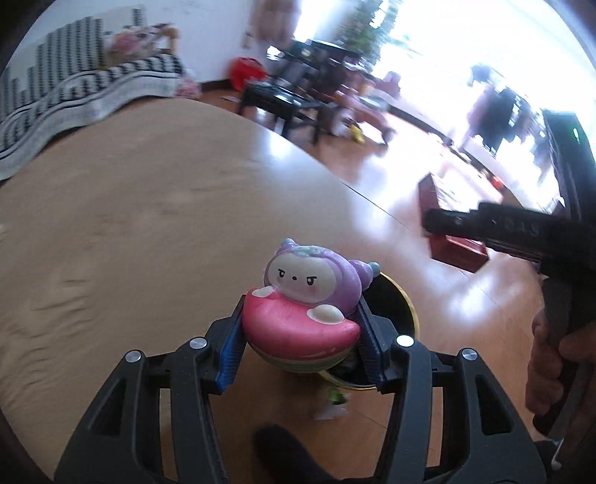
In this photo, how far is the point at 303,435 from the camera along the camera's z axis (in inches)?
16.52

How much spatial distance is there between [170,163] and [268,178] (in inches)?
4.97

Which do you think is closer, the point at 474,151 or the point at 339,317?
the point at 339,317

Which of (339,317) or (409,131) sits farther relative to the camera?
(409,131)

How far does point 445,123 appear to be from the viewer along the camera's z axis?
94.03 inches

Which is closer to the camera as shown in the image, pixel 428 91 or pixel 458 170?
pixel 458 170

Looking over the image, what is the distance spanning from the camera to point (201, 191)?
0.22 metres

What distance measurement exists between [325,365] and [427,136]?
327.3cm

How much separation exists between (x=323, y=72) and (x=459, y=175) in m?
1.69

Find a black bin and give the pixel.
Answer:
(394, 317)

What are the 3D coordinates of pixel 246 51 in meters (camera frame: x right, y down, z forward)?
(-0.535, -1.944, 1.687)

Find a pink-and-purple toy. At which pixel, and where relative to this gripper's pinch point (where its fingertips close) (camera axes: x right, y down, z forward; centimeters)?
[306, 302], offset (0.3, -0.8, -3.0)

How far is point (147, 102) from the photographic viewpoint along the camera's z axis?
762mm

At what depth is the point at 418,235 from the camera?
1.02 metres

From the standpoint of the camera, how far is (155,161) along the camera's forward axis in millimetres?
237

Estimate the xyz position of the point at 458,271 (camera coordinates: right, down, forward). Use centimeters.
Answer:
(79.1, 14.7, 93.6)

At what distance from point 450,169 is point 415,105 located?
1319mm

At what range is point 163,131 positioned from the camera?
0.29m

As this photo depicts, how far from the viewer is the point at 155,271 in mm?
155
